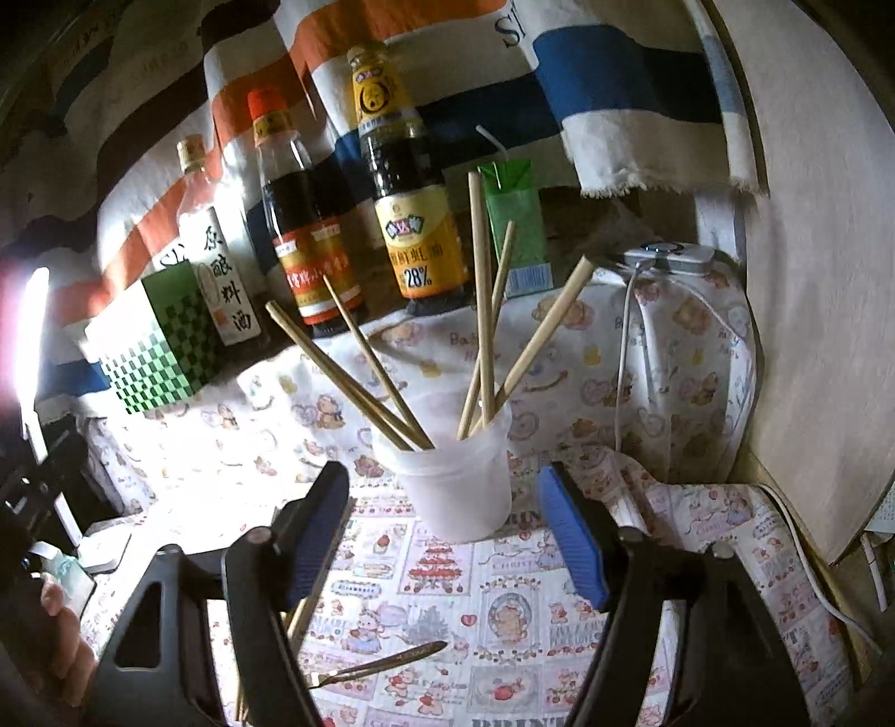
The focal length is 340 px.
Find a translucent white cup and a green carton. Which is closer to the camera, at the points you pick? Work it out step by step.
Translucent white cup: at (458, 483), depth ~ 20.5 cm
Green carton: at (156, 341), depth ~ 24.7 cm
Comparison: 20.5 < 24.7
Answer: translucent white cup
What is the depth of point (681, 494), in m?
0.205
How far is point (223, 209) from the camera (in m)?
0.260
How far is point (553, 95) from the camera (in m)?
0.162
